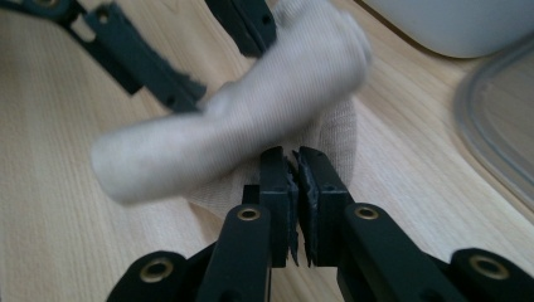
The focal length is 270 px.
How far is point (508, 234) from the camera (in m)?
0.104
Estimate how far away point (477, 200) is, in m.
0.110
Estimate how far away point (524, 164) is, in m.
0.113
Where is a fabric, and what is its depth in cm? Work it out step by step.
Location: (185, 154)
Endpoints: (177, 194), (369, 48)
Size in the image = √((369 − 177)² + (194 − 48)²) = 241 px
Physical size ≈ 6.7 cm
Depth = focal length × physical size / size in the image = 270 × 6.7 / 241 = 7.5 cm
